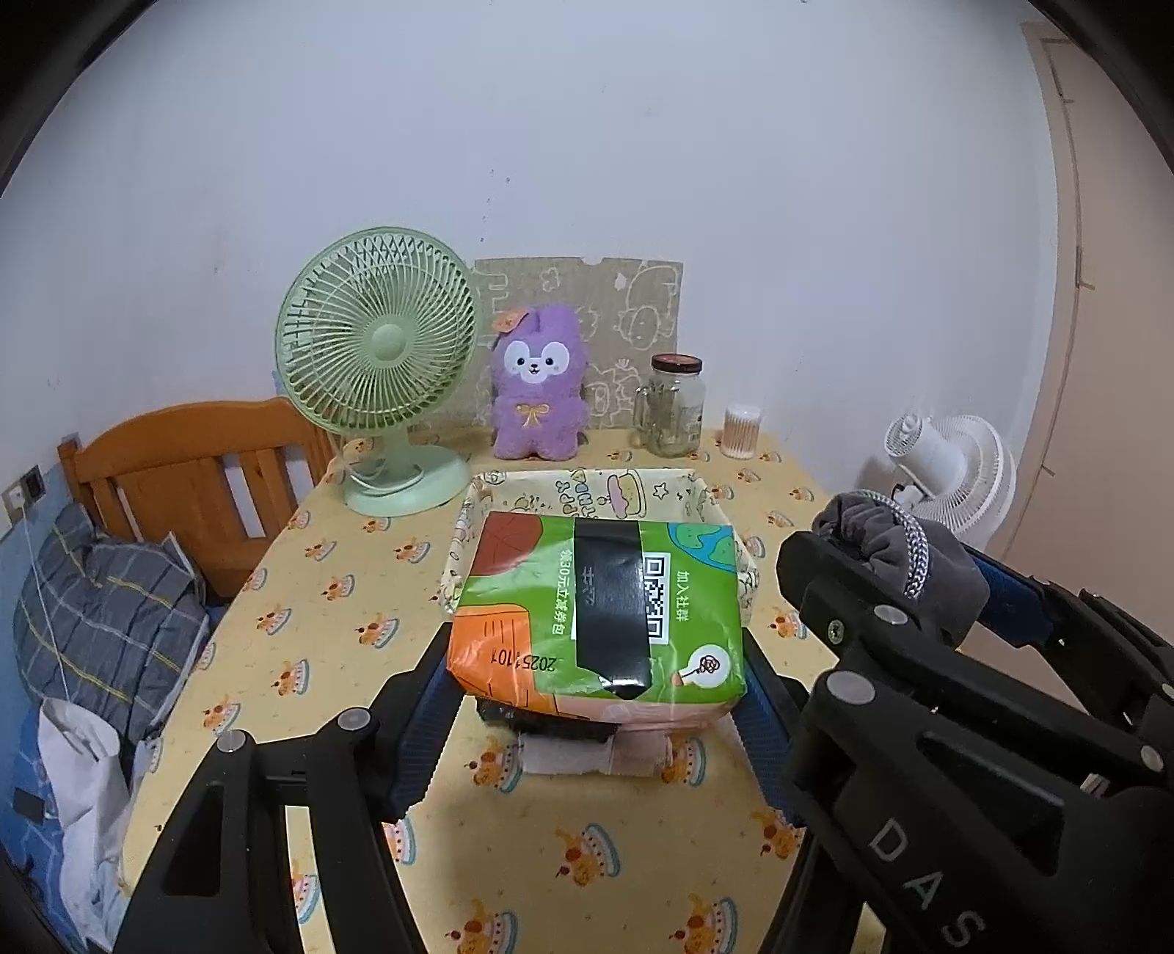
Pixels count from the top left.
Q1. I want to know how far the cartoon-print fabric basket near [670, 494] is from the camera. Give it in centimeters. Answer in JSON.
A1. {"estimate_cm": 39.8}

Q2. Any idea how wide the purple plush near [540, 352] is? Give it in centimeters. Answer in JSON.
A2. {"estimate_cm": 12.4}

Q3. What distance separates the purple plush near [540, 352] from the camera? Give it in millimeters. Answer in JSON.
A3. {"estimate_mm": 593}

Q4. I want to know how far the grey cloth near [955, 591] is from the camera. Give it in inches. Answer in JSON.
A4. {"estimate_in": 3.6}

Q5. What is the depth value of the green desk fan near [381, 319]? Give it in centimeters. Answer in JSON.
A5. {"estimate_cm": 35.6}

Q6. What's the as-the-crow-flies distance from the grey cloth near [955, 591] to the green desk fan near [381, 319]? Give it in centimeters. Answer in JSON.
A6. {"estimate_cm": 44.1}

